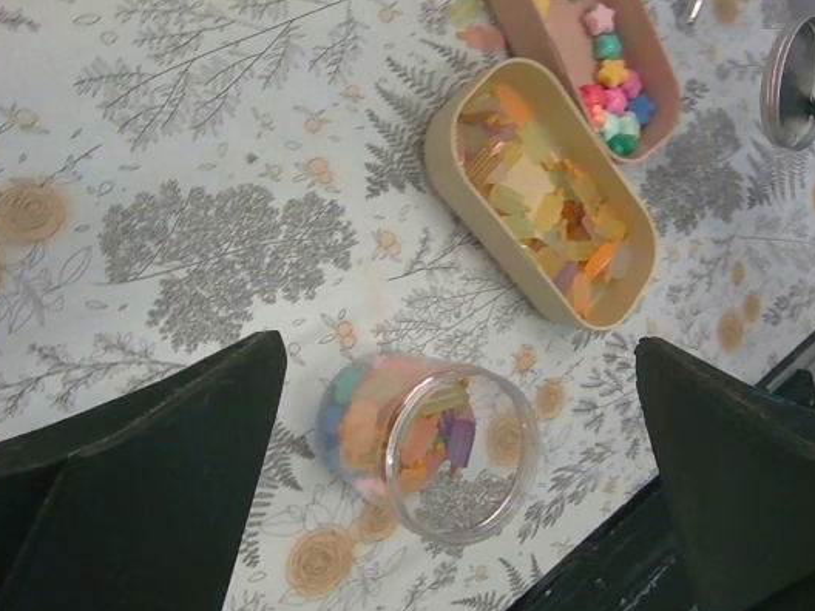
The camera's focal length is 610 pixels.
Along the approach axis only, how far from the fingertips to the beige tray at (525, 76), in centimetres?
26.9
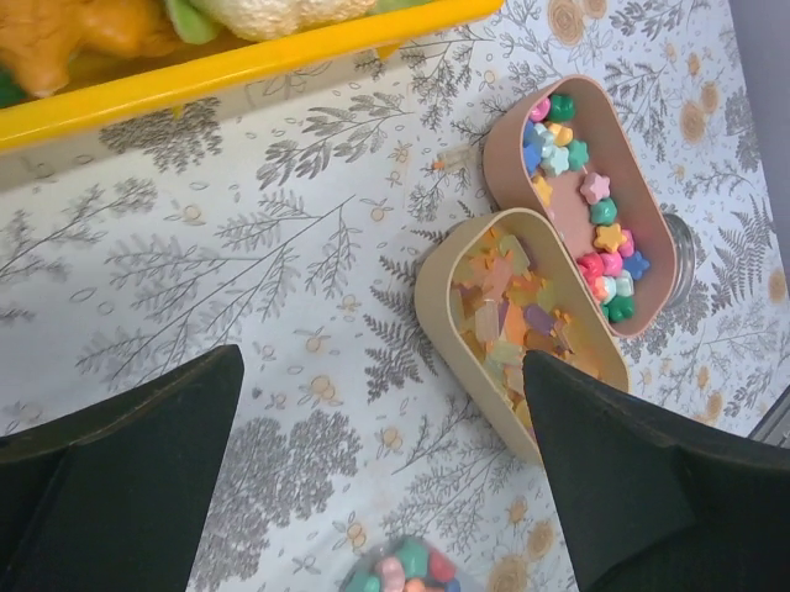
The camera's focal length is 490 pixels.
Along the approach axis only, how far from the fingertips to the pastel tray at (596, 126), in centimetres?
23.8
